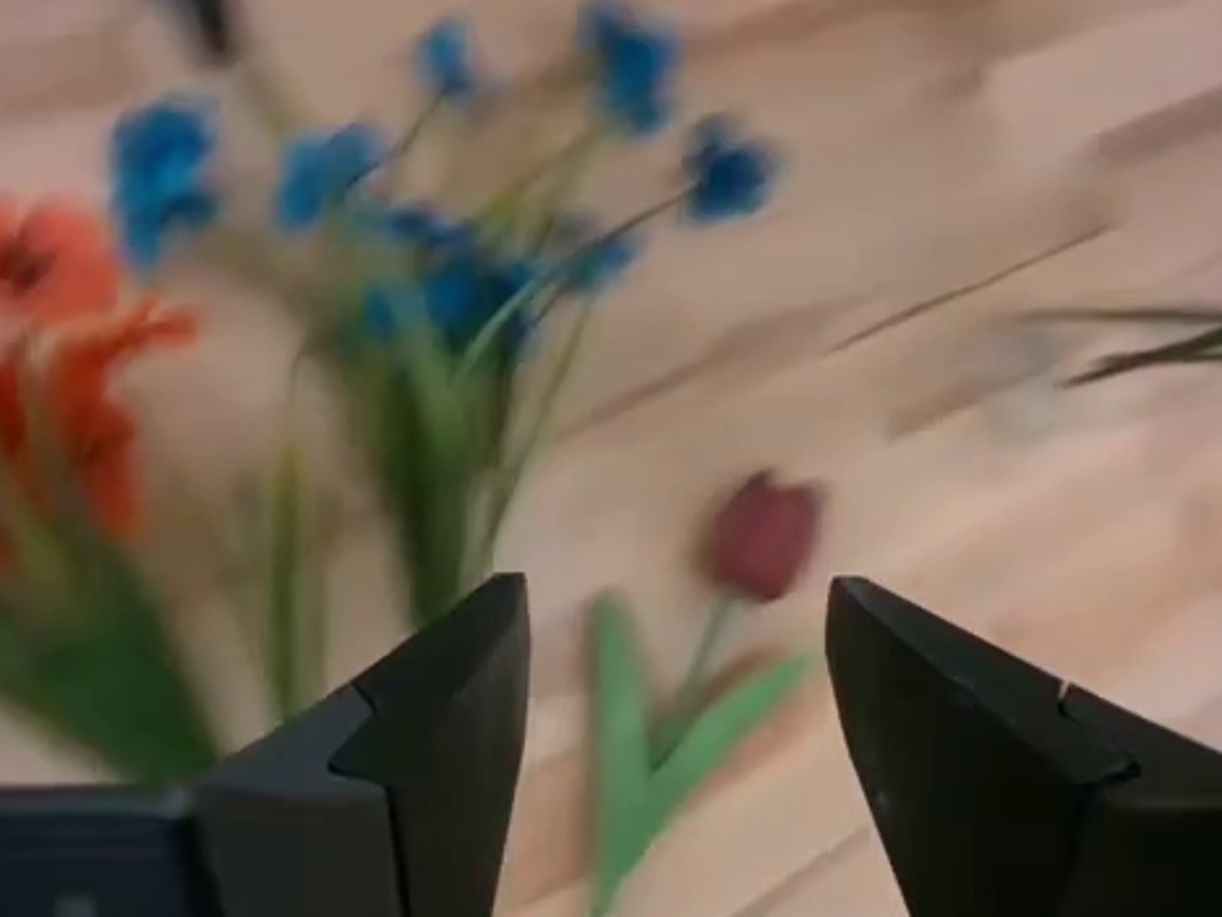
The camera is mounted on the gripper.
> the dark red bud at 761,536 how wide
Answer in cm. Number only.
4.5
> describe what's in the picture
A slightly blurry wrist-camera view of two dark gripper fingers over a wood-look surface, with a single dark red tulip between them, blue and orange-red flowers on the left and some thin dark stems on the right.
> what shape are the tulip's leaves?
They are long and narrow, tapering toward the tips and spreading in a V.
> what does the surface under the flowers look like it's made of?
Light wood, or a wood-look finish
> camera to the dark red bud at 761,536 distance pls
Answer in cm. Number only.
35.6
